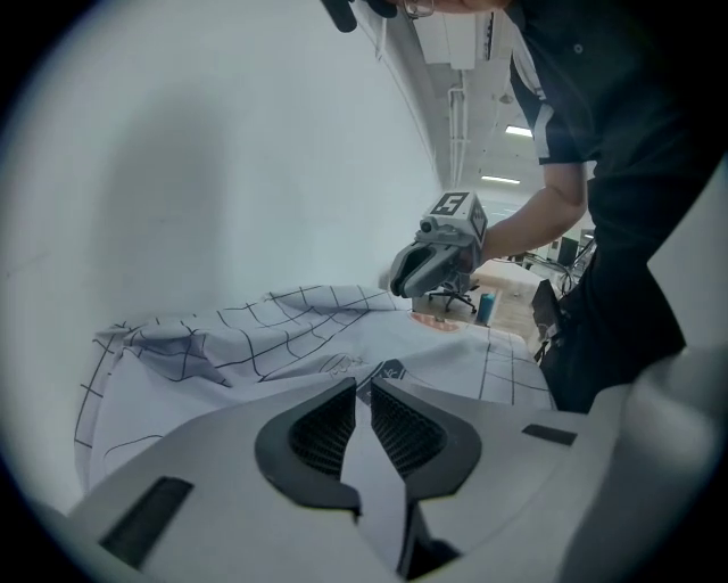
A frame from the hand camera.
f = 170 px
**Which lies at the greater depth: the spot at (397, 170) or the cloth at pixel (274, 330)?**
The spot at (397, 170)

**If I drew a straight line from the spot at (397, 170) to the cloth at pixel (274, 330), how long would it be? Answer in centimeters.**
129.5 cm

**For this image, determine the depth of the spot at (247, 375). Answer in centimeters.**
20.2 cm

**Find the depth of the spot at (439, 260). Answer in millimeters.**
210 mm

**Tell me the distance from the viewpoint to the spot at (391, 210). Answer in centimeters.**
106.5 cm

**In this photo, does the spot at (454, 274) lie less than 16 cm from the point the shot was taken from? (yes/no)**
No

